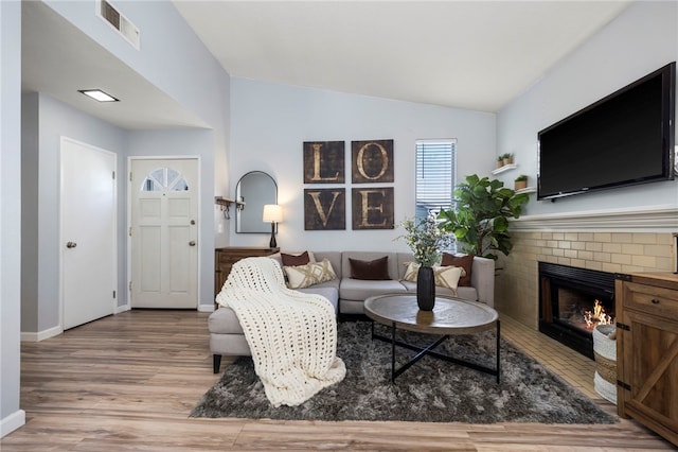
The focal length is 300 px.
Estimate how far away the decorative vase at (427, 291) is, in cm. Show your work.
Edges: (426, 266), (425, 311)
Physical size ≈ 34.9 cm
Size in the image = √((426 − 425)² + (311 − 266)²) = 45 px
Depth = focal length × physical size / size in the image = 300 × 34.9 / 45 = 232.7 cm
